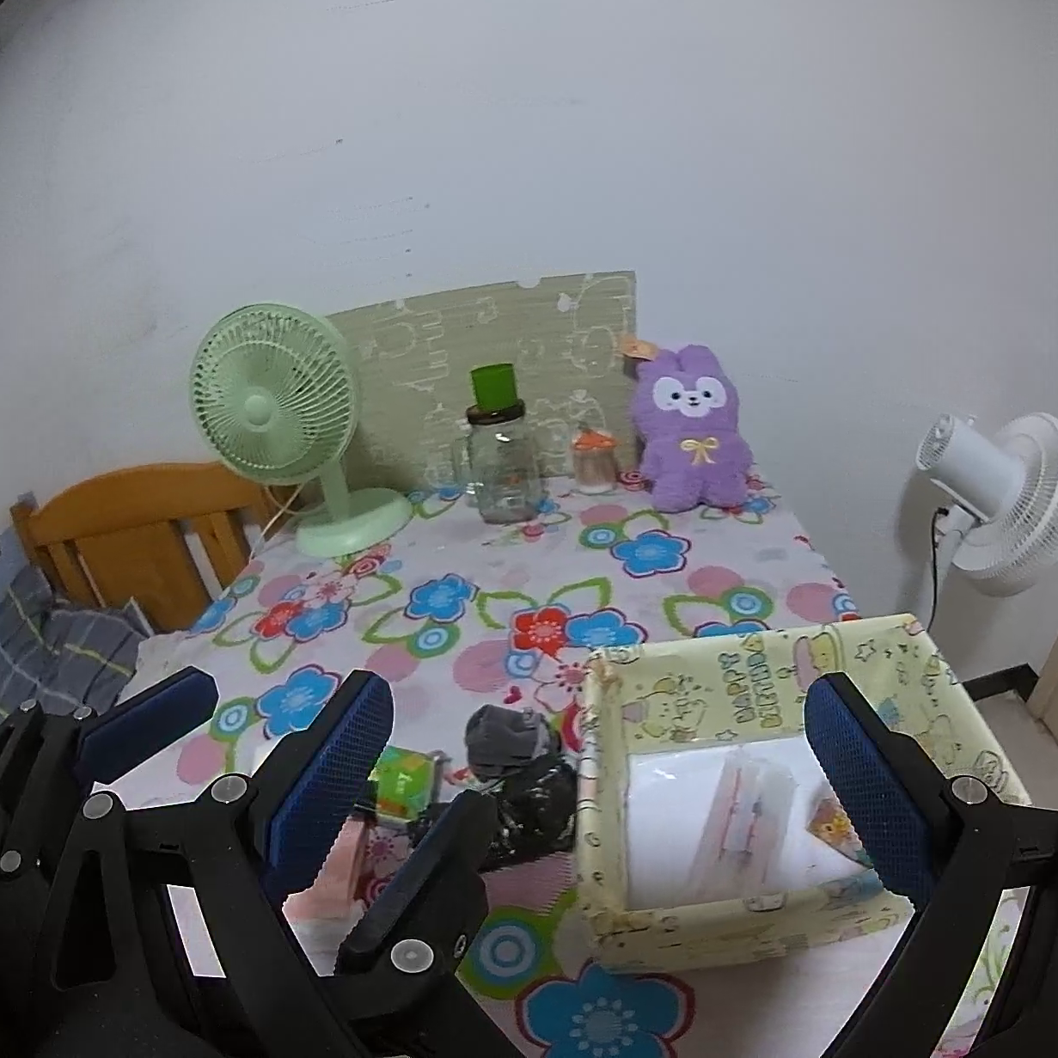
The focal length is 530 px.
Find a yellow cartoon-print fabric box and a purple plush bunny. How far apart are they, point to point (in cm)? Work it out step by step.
Yellow cartoon-print fabric box: pixel (773, 681), depth ≈ 28.4 cm
Purple plush bunny: pixel (692, 431), depth ≈ 61.4 cm
Difference across the image ≈ 20.3 cm
Depth difference = 61.4 - 28.4 = 33.0 cm
Distance = √(difference across the image² + depth difference²) = √(20.3² + 33.0²) = 38.7 cm
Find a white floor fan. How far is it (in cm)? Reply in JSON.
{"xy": [1006, 500], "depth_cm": 58.1}
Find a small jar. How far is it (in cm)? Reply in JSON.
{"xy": [593, 461], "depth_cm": 67.4}
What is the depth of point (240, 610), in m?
0.51
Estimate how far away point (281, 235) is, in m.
0.57
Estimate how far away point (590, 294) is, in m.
0.65
